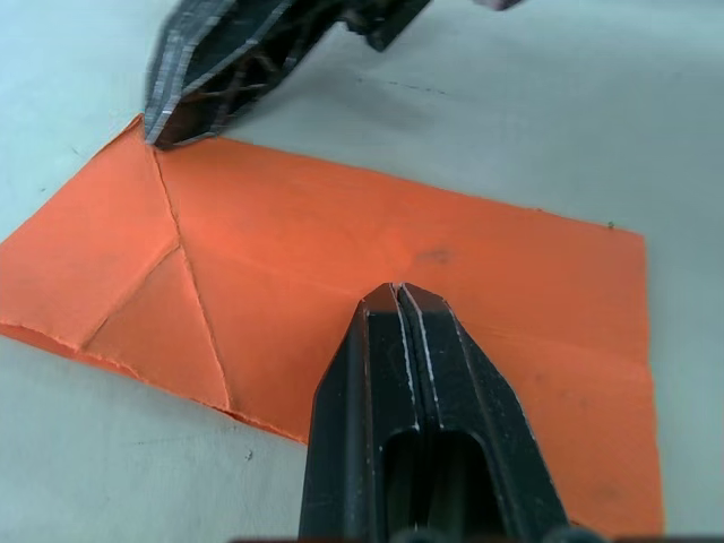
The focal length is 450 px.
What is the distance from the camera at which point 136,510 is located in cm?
8.3

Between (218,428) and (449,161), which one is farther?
(449,161)

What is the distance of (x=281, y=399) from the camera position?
0.290ft

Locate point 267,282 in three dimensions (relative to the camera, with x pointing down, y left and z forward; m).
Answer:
(0.003, 0.022, 0.105)

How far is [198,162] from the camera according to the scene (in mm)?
124

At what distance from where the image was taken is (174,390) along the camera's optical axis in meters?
0.093

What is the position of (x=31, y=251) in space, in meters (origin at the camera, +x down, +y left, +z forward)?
(-0.005, 0.081, 0.107)

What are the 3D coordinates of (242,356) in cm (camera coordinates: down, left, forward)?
(1.8, 2.5, 9.4)

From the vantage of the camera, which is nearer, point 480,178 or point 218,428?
point 218,428

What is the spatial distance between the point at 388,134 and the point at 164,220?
0.068 metres

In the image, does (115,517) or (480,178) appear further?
(480,178)

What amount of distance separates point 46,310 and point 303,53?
0.094 m

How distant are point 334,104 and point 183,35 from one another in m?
0.047

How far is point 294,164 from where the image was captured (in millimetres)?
134

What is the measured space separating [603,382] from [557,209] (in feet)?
0.156

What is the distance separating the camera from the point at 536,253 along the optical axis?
109mm

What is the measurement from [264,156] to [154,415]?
76 millimetres

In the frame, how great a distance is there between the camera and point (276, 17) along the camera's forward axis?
109mm

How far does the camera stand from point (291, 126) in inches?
5.21

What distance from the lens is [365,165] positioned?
12.5 cm
